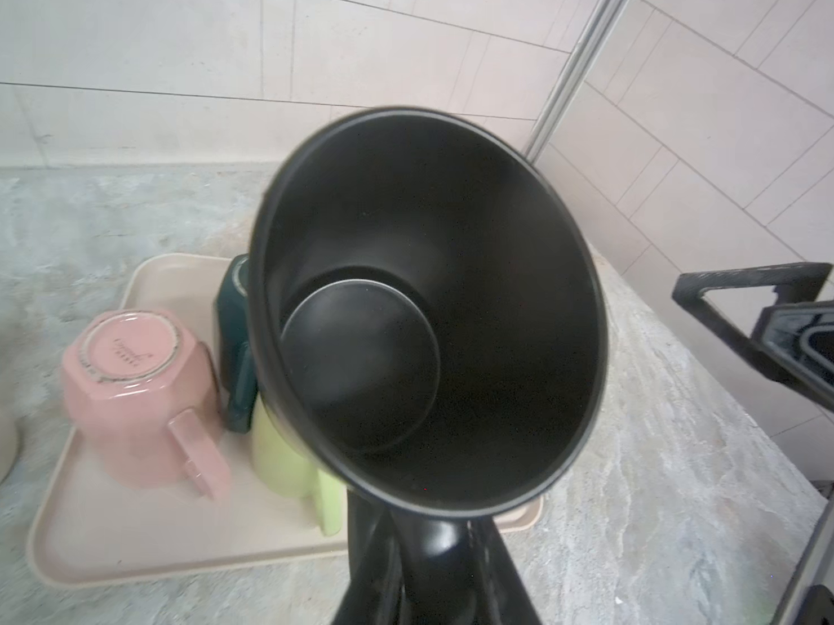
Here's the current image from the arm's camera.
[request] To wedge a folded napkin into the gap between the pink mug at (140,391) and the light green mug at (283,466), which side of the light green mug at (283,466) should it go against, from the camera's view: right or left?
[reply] left
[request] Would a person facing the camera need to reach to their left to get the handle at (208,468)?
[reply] no
